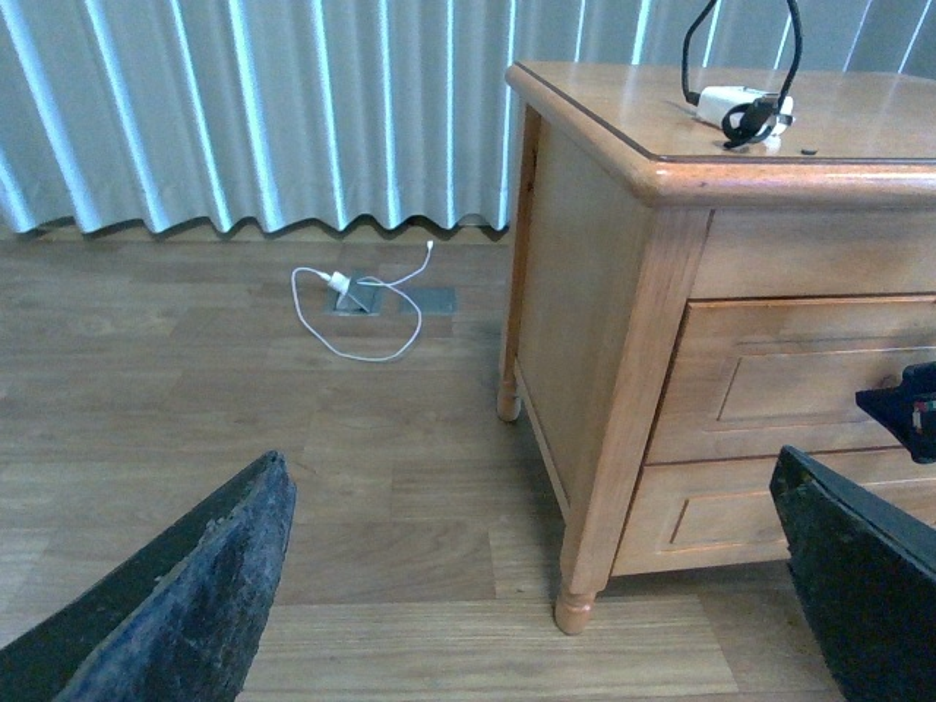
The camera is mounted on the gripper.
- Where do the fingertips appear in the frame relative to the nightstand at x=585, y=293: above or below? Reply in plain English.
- The fingertips appear below the nightstand at x=585, y=293 in the frame.
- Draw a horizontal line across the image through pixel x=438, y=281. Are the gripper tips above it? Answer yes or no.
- No.
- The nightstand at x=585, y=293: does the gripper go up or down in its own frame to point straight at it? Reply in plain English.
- For pointing at the nightstand at x=585, y=293, the required vertical shift in the gripper frame is down.
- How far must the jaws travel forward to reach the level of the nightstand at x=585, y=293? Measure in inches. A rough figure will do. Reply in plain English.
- The gripper's remaining advance to be level with the nightstand at x=585, y=293 is 15 inches.
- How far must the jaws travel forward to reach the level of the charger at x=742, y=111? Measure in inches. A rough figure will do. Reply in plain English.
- The gripper's remaining advance to be level with the charger at x=742, y=111 is 12 inches.
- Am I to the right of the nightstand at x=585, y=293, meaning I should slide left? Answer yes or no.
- No.
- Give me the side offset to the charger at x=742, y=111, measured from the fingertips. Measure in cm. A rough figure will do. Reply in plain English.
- The TCP must translate sideways to align with the charger at x=742, y=111, by 16 centimeters to the right.
